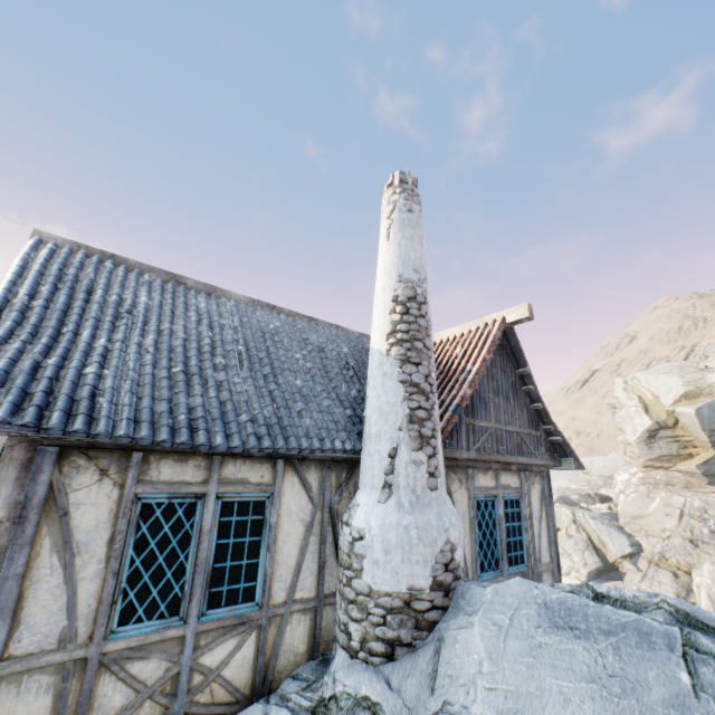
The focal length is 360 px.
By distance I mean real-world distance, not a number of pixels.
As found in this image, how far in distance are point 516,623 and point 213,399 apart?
4.25m

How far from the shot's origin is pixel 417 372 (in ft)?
17.2

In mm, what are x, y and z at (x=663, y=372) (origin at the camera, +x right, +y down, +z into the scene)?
(26656, 1316, 31188)

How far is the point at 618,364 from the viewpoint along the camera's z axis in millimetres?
72375

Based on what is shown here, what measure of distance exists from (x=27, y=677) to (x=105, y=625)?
0.59m

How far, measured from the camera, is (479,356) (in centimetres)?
689

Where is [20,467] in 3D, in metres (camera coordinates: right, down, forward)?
(-3.20, 1.05, 3.40)

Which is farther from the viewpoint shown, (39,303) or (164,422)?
(39,303)

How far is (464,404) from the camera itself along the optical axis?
5938 millimetres

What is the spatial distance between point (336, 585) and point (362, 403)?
2.79 m

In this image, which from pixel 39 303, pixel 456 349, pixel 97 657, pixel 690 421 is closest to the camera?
pixel 97 657

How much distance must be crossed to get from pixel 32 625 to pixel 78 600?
33 centimetres

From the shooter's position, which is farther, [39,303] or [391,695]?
[39,303]

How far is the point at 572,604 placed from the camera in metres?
3.74

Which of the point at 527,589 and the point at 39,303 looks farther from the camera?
the point at 39,303

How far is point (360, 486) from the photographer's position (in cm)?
513

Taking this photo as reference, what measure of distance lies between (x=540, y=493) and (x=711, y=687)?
16.0ft

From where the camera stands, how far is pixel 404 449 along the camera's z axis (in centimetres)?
484

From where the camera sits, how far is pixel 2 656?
3.07m

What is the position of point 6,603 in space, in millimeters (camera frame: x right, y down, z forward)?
(-3067, 2151, 3121)

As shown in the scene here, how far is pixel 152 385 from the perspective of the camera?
421 cm

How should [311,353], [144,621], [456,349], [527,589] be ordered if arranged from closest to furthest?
[144,621] < [527,589] < [311,353] < [456,349]

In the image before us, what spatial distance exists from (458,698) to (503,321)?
5.98 metres
